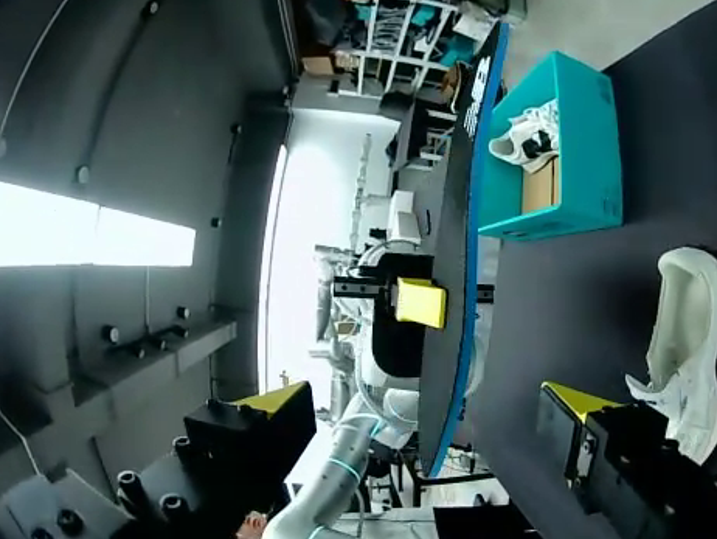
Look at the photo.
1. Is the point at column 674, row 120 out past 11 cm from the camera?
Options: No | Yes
Yes
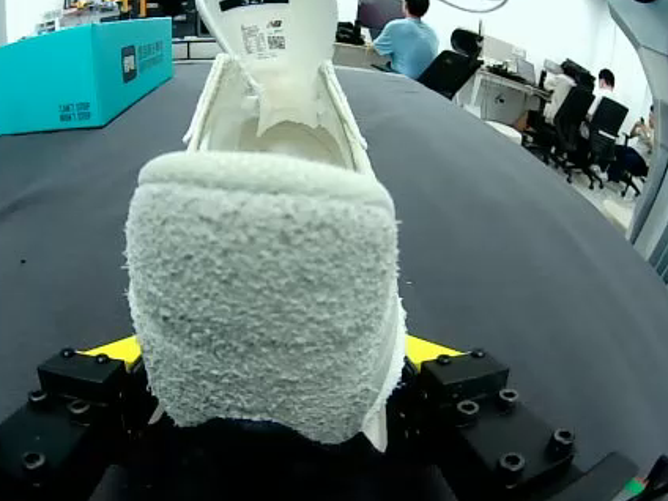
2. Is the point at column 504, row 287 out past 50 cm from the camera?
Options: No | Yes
No
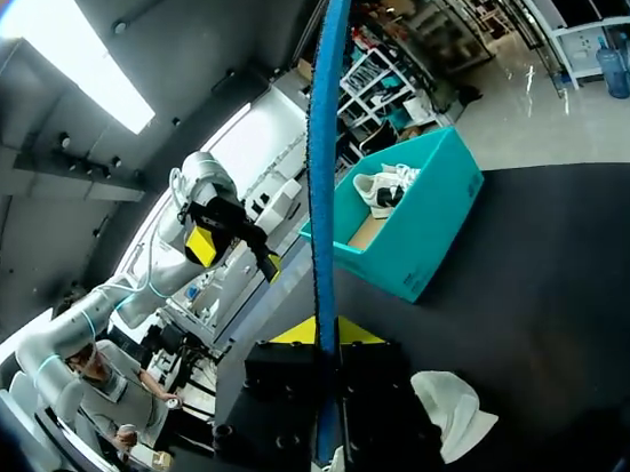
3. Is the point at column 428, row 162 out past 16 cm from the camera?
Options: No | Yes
Yes
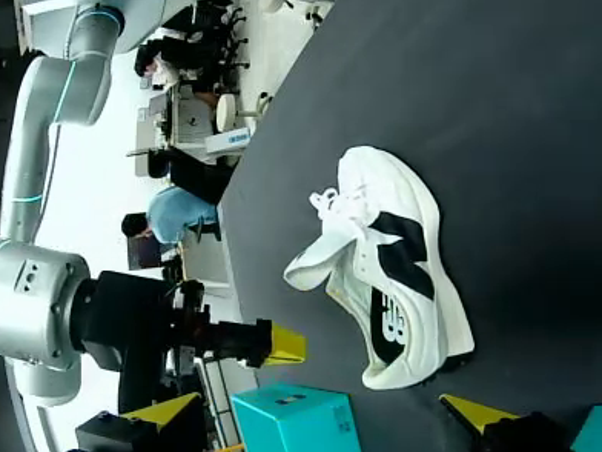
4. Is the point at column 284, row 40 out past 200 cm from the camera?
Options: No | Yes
Yes
